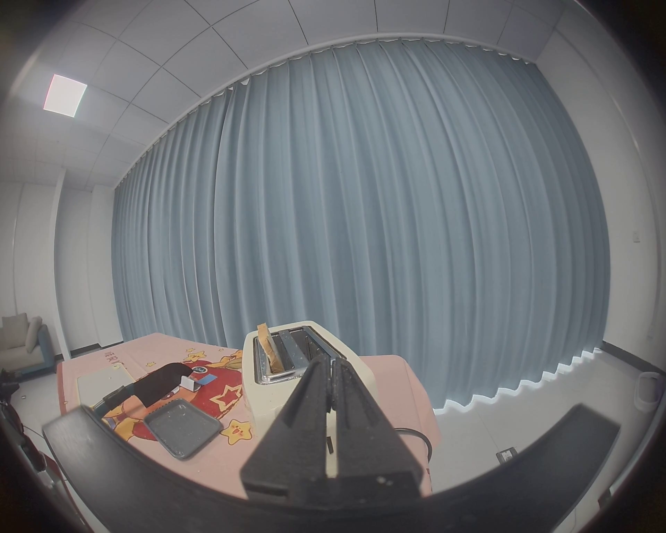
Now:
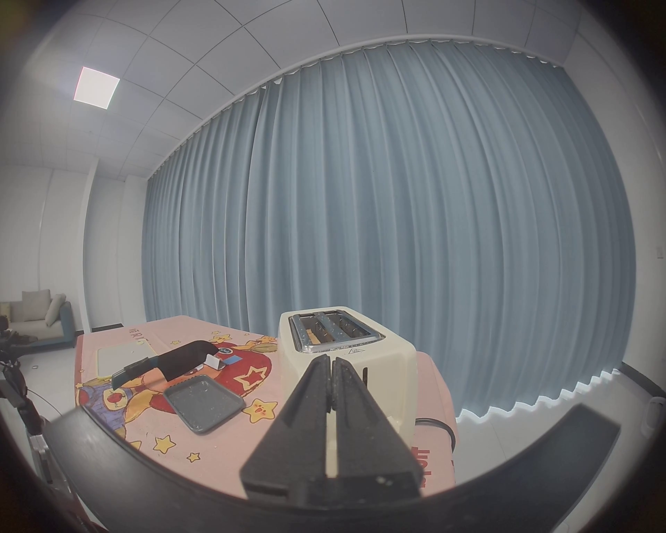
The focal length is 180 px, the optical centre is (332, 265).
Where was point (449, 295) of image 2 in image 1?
[422, 292]
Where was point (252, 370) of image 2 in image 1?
[227, 388]
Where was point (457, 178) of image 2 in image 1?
[425, 176]
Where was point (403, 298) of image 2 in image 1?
[377, 298]
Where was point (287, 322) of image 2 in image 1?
[251, 344]
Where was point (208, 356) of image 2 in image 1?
[183, 378]
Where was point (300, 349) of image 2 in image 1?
[260, 378]
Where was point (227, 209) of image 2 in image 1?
[195, 217]
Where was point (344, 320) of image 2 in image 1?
[309, 338]
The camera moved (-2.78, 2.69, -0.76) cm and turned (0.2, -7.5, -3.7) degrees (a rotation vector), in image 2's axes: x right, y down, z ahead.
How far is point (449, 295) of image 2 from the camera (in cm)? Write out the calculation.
Same point in image 1: (422, 292)
Lens distortion: too large to triangulate
Depth by eye ≈ 84.8 cm
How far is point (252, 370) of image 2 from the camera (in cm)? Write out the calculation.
Same point in image 1: (227, 388)
Lens distortion: too large to triangulate
Depth by eye ≈ 37.4 cm
